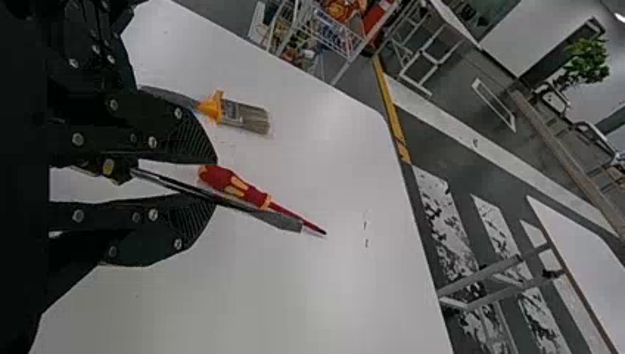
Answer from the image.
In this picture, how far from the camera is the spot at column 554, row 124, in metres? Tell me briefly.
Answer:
The range from the camera to the spot at column 554, row 124 is 6.439m.
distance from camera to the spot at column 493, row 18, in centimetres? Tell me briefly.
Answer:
Relative to the camera, the spot at column 493, row 18 sits at a depth of 660.1cm.
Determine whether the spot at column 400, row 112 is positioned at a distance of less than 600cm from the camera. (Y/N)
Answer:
Y
